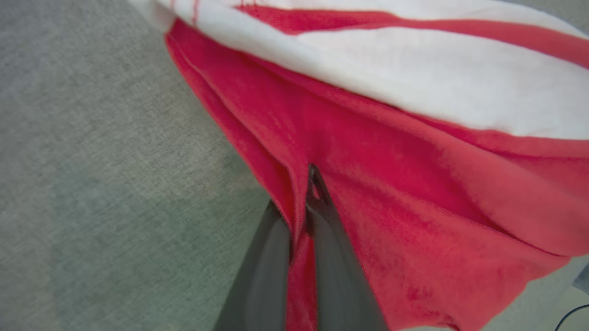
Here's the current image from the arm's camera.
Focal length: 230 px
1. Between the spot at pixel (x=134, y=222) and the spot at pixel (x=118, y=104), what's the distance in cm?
about 5 cm
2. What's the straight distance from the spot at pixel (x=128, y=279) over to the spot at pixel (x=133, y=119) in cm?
about 7 cm
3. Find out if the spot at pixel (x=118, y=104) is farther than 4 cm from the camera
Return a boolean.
true
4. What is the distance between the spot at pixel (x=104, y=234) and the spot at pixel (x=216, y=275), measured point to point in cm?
about 5 cm
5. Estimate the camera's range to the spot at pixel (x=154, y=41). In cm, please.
about 9 cm
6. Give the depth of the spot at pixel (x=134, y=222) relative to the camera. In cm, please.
about 9 cm
